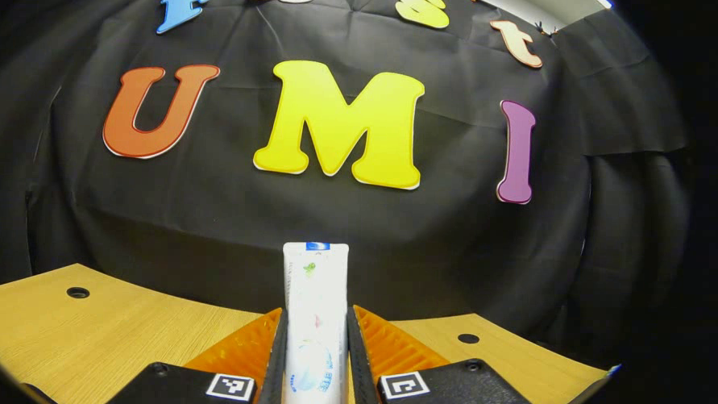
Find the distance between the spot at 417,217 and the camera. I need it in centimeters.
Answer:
53.1 cm, roughly.
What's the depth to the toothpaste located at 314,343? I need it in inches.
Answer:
Its depth is about 4.1 in.
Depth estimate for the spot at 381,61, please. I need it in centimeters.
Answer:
Close to 53.7 cm.
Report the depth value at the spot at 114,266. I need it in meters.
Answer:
The spot at 114,266 sits about 0.351 m away.
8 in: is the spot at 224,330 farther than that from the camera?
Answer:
Yes.
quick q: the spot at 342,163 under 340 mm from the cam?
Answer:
No.
